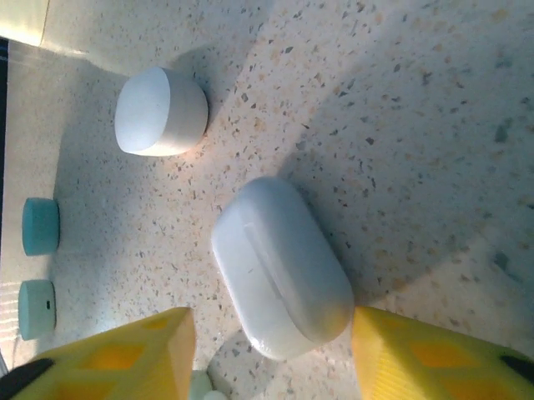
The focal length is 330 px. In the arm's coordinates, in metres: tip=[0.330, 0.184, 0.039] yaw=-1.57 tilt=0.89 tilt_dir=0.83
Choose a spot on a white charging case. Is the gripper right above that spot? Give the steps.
White charging case: pixel (283, 267)
Going straight down, the gripper lands at: (287, 320)
Error right in the image ≈ -0.001 m
Error up in the image ≈ 0.015 m
Image right, in the arm's axes = (cos(yaw), sin(yaw)) = (cos(-1.57), sin(-1.57)) = (0.001, -1.000)
Image up, in the arm's axes = (-sin(yaw), cos(yaw)) = (1.000, 0.001)
Move = error right · image right + error up · image up = -0.001 · (0.001, -1.000) + 0.015 · (1.000, 0.001) = (0.015, 0.001) m
New position = tip + move = (0.330, 0.184) + (0.015, 0.001) = (0.345, 0.185) m
Length of the move = √(0.015² + 0.001²) = 0.015 m
Lined up (within 0.02 m)? 0.015 < 0.02, so yes
